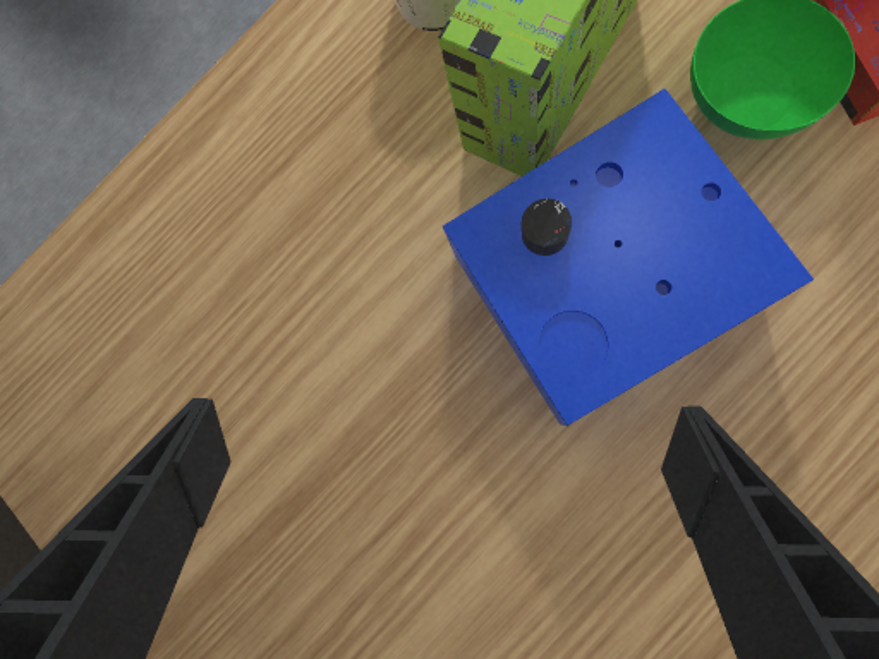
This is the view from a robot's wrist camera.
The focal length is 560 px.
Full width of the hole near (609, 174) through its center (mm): 17 mm
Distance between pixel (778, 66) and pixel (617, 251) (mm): 219 mm
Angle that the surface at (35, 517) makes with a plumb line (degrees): 90 degrees
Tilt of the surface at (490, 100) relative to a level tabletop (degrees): 90 degrees
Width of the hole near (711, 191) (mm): 12 mm
